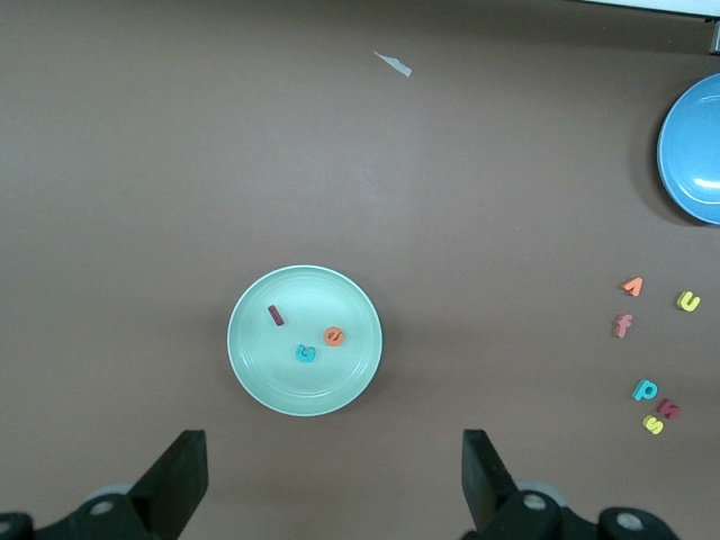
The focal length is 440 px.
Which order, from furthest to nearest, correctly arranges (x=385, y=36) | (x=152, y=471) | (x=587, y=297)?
1. (x=587, y=297)
2. (x=385, y=36)
3. (x=152, y=471)

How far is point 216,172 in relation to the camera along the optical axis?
56.2cm

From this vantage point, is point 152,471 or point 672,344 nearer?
point 152,471

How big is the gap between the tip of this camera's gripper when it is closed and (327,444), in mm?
468

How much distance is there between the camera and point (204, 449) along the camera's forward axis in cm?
14.9

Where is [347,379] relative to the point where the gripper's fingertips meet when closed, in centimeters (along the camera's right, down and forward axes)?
(-1.2, 7.7, 41.7)

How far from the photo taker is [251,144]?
0.56 m

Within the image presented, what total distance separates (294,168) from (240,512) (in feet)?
1.56

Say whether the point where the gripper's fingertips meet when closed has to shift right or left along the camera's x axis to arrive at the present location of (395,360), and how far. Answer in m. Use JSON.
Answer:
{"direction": "right", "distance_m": 0.054}

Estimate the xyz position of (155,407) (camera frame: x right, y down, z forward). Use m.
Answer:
(-0.281, 0.180, 0.585)

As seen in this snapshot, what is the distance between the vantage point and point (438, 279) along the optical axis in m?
0.58

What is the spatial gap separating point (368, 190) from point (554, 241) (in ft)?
0.85

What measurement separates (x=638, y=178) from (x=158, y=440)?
0.74m

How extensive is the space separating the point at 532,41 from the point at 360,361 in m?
0.47

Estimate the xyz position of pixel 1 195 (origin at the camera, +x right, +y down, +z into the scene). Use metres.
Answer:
(-0.463, -0.102, 0.554)

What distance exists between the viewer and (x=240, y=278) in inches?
22.62

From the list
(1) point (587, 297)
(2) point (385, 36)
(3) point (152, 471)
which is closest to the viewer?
(3) point (152, 471)

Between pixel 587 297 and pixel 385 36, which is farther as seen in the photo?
pixel 587 297

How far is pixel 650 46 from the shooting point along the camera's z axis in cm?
56.7

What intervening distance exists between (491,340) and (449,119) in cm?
29.9

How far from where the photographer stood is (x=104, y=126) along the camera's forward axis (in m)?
0.55

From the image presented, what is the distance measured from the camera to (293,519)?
60.5cm

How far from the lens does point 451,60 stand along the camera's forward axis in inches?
22.05

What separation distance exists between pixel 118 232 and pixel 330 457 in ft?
1.35

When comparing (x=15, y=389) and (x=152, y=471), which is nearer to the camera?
(x=152, y=471)

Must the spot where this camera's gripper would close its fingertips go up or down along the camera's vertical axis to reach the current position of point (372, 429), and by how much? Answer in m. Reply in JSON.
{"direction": "down", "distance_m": 0.150}

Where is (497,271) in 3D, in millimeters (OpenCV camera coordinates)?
(180, -4, 585)
